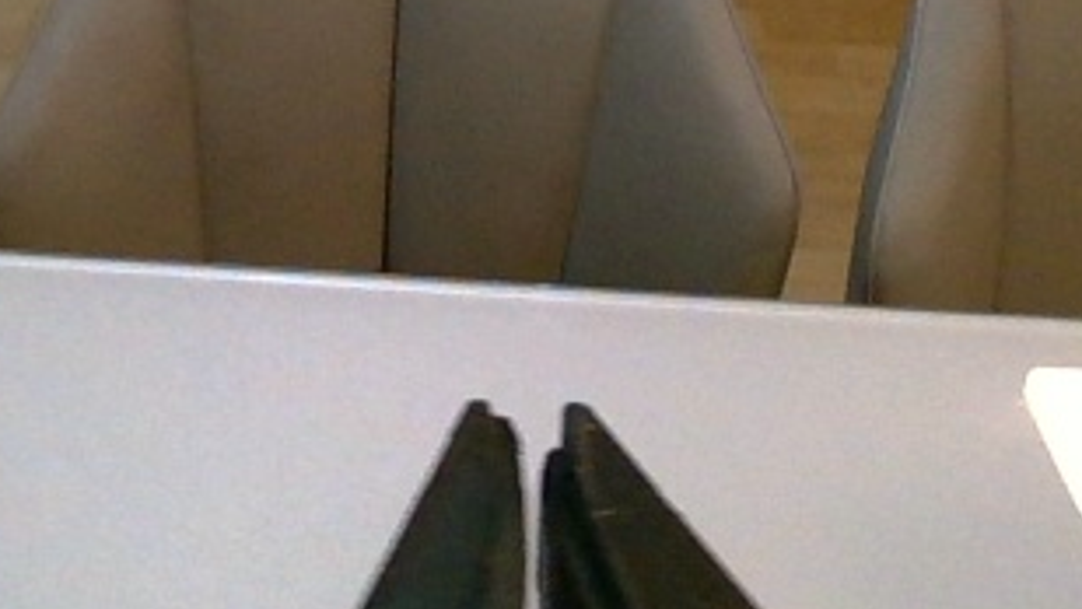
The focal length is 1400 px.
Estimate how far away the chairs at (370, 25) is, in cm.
80.9
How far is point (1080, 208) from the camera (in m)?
0.83
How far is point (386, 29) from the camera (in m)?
0.86
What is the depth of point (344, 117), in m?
0.87
